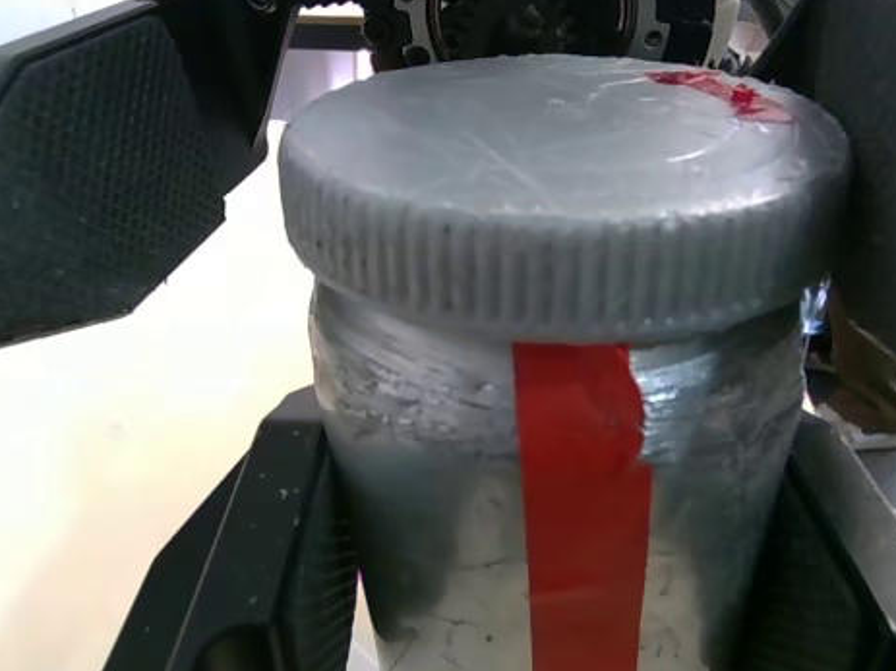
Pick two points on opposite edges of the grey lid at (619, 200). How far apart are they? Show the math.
Physical size ≈ 4.4 cm
Edges: (283, 200), (838, 200)
Size in pixels = 838 - 283 = 555 px
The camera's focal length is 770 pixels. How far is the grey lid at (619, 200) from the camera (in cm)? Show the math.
Distance = focal length * physical size / size in pixels = 770 * 4.4 / 555 = 6.1 cm
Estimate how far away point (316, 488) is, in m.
0.069
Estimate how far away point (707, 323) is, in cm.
5.5
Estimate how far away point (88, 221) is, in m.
0.068
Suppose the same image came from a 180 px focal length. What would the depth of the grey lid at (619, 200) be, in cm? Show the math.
Distance = focal length * physical size / size in pixels = 180 * 4.4 / 555 = 1.4 cm
